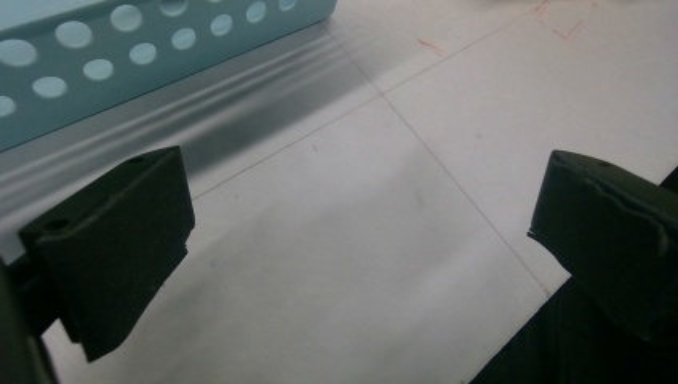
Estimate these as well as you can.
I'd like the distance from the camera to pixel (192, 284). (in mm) 117 millimeters.
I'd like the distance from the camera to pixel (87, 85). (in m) 0.118 meters.
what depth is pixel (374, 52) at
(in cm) 16.9 centimeters.
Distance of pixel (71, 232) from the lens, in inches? 2.1 inches.
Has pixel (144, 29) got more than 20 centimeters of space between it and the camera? No.
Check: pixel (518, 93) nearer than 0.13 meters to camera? No.
